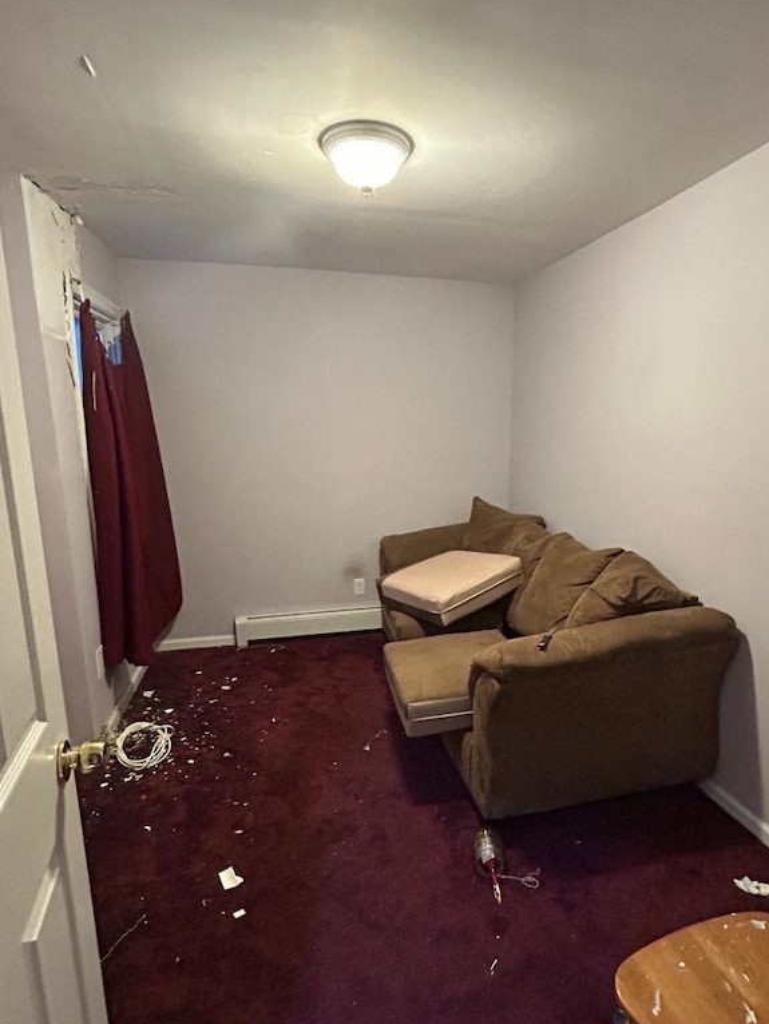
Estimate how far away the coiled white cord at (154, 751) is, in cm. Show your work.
Edge pixels: (111, 747), (172, 747)
True span ≈ 27.8 cm
Span in the image = 172 - 111 = 61 px
Focal length ≈ 610 px
Distance = focal length * true span / span in the image = 610 * 27.8 / 61 = 278.0 cm
